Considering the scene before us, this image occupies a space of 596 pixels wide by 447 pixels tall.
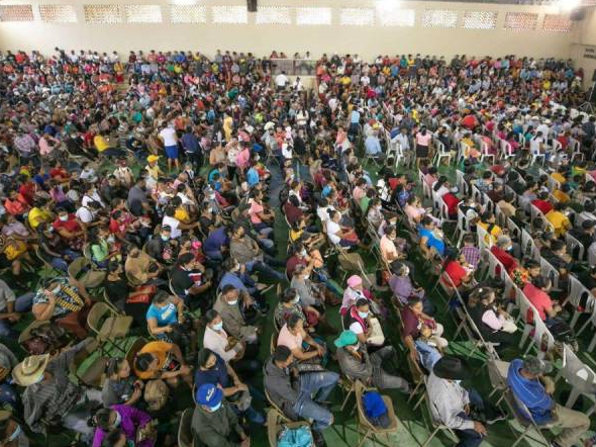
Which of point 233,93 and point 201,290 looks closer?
point 201,290

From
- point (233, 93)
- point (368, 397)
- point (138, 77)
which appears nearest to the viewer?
point (368, 397)

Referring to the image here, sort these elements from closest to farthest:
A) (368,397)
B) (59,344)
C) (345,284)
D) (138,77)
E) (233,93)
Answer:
(368,397) → (59,344) → (345,284) → (233,93) → (138,77)

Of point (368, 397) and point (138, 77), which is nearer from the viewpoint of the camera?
point (368, 397)

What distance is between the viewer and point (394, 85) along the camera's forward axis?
16051mm

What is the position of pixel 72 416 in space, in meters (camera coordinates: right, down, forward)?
(-1.85, 1.58, 2.91)

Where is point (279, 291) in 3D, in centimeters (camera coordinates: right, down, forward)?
(-21, 78, 404)

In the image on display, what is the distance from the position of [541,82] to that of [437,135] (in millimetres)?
12002

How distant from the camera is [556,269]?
4413mm

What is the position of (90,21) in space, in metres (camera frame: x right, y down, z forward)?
(-10.81, -10.50, 18.45)

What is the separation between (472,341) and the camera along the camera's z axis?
12.8ft

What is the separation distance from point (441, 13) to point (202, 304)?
2037cm

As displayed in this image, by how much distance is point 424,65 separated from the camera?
17.8 metres

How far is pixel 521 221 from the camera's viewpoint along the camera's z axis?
561 centimetres

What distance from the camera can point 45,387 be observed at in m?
3.00

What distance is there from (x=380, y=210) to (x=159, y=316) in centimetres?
362

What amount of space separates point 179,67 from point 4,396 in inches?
670

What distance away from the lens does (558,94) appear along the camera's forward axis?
16123 mm

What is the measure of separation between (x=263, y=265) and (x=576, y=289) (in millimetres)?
3860

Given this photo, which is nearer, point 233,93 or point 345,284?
point 345,284

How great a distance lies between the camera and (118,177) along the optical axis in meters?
6.92

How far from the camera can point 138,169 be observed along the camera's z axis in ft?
31.4

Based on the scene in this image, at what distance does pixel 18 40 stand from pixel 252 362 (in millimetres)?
24058
